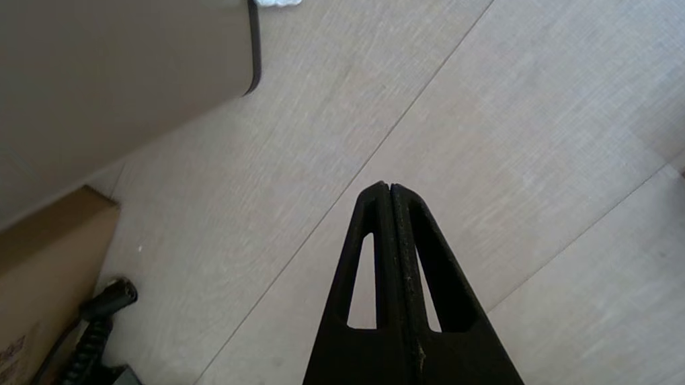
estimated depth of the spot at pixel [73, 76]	22.1 cm
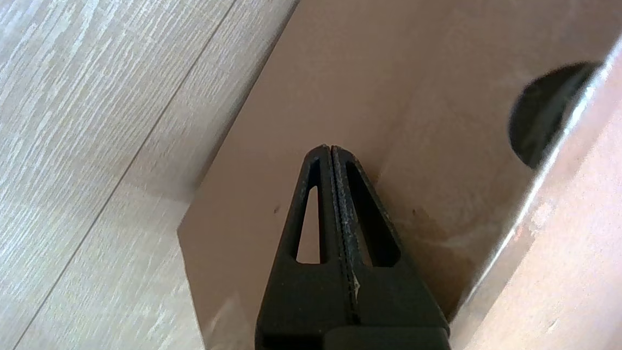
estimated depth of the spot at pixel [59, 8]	16.4 cm
